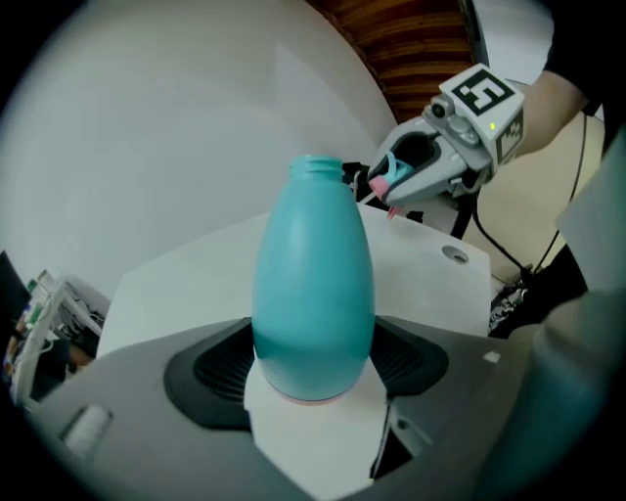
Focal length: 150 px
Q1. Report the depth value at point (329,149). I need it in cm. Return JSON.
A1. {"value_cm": 125.2}

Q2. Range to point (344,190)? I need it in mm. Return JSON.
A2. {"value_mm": 64}

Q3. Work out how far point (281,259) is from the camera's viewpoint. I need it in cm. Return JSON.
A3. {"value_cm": 6.1}

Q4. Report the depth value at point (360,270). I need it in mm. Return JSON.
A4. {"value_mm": 62}

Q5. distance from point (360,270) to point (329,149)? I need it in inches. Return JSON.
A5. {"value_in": 60.3}

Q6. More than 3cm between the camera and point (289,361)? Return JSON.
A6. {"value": true}

